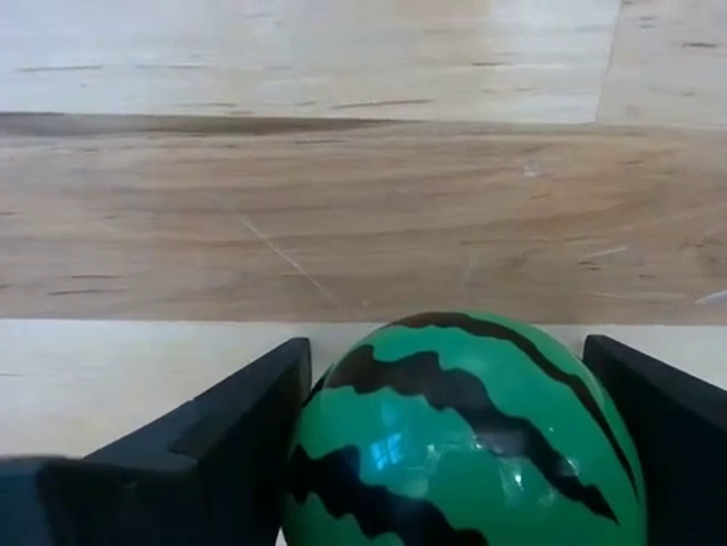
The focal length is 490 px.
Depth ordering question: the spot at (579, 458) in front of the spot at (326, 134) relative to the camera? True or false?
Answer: true
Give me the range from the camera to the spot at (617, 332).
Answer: 106 mm
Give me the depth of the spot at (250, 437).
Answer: 78 mm
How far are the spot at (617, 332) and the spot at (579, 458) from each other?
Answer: 51 mm
